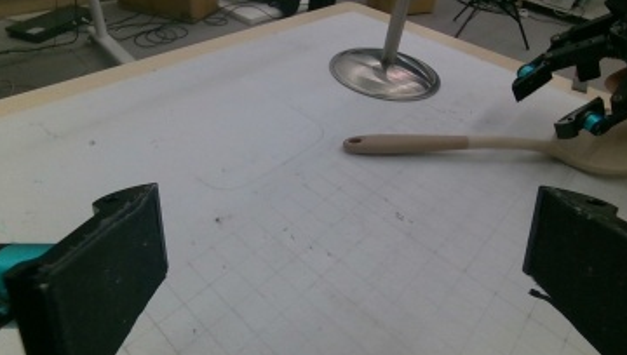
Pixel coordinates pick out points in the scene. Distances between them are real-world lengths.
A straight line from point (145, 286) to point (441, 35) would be 0.686 meters long.
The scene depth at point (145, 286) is 0.082 meters.
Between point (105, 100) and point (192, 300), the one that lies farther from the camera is point (105, 100).
